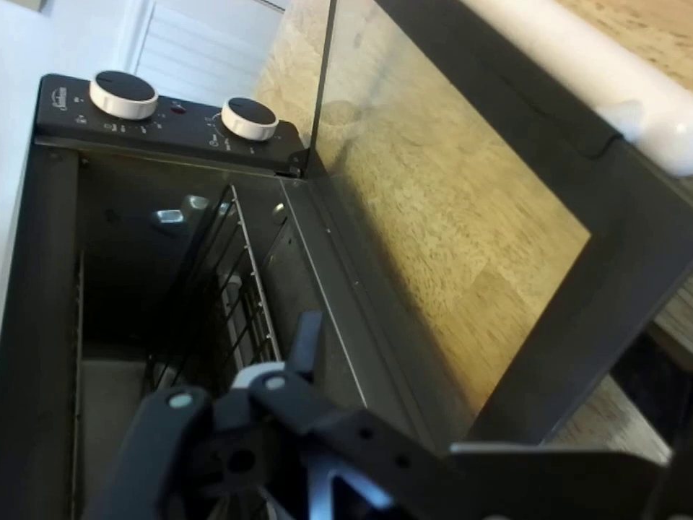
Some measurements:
distance from camera to point 616,120?
(A) 13 cm (B) 18 cm
Answer: (B) 18 cm
Quick one: point 515,61 or point 413,414, which is farther out from the camera?
(A) point 413,414 (B) point 515,61
Answer: (A) point 413,414
Which is further into the scene, point 126,87 or point 446,360?
(A) point 126,87 (B) point 446,360
Answer: (A) point 126,87
Can you tell how far point 417,274 is from the camera?
(A) 8 cm (B) 32 cm (C) 4 cm (D) 16 cm
Answer: (B) 32 cm
How far does point 55,214 lie from the point of view of this shot?
(A) 8 cm (B) 15 cm (C) 29 cm
Answer: (C) 29 cm
